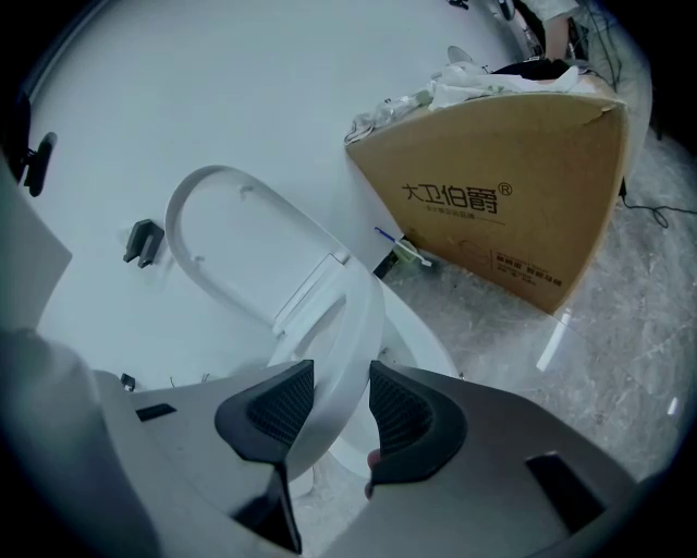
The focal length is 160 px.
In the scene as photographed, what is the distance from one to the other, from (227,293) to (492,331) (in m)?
0.933

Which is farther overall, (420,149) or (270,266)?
(270,266)

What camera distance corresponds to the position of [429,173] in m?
0.387

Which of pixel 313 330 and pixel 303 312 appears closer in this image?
pixel 313 330

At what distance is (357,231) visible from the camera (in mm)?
792

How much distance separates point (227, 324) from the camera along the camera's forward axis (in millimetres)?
700

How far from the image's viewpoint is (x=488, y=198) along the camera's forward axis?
30.0 centimetres

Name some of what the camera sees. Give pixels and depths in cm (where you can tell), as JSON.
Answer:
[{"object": "seat", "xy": [355, 314]}, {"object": "lid", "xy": [231, 242], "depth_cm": 42.3}]

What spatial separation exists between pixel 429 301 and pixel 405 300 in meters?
0.128

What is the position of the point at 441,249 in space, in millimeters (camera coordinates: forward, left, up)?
(706, -448, 153)

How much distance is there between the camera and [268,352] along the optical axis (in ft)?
2.896

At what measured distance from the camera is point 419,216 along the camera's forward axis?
62.3 centimetres

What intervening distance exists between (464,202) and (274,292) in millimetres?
631

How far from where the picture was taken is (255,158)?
1.555ft

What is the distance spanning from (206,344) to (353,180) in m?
1.102

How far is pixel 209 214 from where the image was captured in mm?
375

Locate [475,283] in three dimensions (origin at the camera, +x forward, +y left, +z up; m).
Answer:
(0.613, -0.563, -0.010)

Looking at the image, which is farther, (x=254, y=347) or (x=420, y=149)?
(x=254, y=347)
